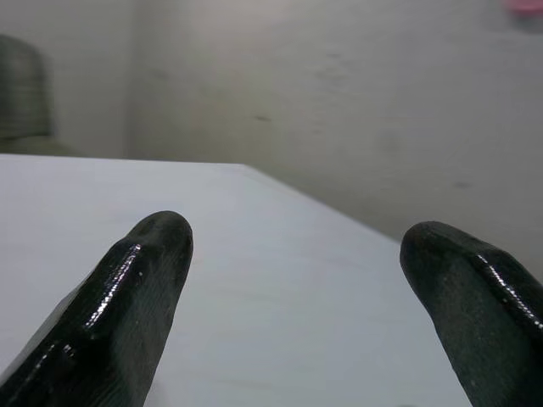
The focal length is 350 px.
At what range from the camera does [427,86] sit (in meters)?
0.766

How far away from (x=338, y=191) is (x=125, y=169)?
51.1 centimetres

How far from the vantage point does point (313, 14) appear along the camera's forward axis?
86.8 centimetres

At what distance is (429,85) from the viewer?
766mm

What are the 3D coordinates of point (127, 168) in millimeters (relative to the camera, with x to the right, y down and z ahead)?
(-348, -75, 807)

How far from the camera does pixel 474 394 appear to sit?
7.2 cm

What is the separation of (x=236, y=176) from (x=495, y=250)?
74.8 cm

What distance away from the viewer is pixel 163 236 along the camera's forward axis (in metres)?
0.082

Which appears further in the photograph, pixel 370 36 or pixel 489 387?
pixel 370 36

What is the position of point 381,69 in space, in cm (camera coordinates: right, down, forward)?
(24.0, -29.8, 78.3)

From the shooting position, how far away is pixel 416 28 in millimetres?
764

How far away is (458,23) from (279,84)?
0.450 m

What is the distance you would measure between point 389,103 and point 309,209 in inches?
11.99

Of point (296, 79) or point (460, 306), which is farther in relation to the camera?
point (296, 79)

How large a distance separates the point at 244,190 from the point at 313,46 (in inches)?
16.42

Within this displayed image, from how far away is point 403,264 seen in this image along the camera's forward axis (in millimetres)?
102

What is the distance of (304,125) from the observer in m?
0.911

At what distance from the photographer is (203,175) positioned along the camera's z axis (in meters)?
0.805

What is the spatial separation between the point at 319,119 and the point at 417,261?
816mm

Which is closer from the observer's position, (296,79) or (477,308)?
(477,308)

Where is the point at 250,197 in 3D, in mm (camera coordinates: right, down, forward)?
(-55, -7, 757)
